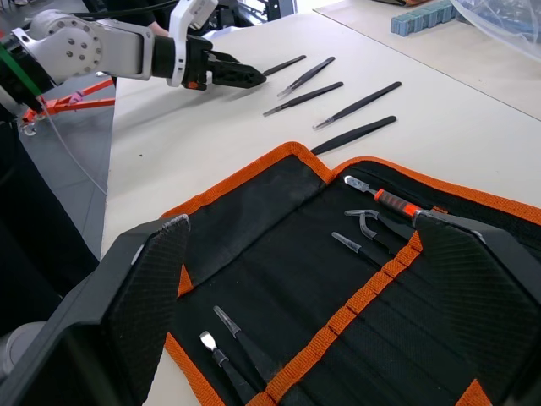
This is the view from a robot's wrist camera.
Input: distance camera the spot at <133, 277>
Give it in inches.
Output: 2.5 inches from the camera.
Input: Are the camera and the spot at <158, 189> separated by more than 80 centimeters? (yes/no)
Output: no
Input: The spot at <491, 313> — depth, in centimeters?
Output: I'd estimate 6.9 centimeters.
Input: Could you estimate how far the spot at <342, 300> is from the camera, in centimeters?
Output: Looks like 20.0 centimeters.
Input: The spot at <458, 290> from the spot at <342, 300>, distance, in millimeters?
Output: That's roughly 126 millimeters.
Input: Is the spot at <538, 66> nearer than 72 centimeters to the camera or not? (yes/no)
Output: yes
